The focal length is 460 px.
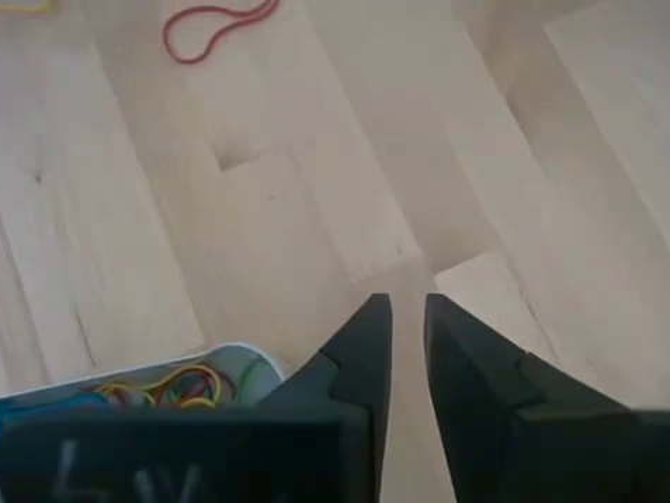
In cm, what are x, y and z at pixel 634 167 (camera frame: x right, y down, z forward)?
(19.1, -5.3, 28.1)

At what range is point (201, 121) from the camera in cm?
30.4

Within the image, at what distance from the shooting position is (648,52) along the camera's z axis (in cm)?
29.3

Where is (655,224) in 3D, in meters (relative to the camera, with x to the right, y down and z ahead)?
(0.200, -0.017, 0.274)

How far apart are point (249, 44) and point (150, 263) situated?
160 millimetres

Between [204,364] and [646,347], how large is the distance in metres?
0.260

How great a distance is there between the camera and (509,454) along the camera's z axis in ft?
0.198

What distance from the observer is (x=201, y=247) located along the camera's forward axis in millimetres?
289

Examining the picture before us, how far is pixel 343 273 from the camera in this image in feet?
0.920

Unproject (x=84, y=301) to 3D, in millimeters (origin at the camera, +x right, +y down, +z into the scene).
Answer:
(-153, 31, 288)

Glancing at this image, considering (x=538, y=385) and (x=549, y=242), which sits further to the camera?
(x=549, y=242)

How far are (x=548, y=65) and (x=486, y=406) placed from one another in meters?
0.297

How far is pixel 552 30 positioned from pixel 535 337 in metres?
0.206

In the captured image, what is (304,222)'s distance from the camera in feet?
0.943

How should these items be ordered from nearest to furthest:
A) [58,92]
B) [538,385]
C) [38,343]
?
1. [538,385]
2. [38,343]
3. [58,92]

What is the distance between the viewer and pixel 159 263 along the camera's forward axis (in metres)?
0.289

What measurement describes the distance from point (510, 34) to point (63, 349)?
350mm

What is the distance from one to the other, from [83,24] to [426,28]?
9.31 inches

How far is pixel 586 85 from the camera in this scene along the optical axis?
292 mm

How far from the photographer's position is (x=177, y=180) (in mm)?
297

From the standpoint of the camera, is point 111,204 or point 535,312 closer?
point 535,312

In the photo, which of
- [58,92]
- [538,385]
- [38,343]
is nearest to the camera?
[538,385]

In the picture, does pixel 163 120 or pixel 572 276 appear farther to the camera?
pixel 163 120
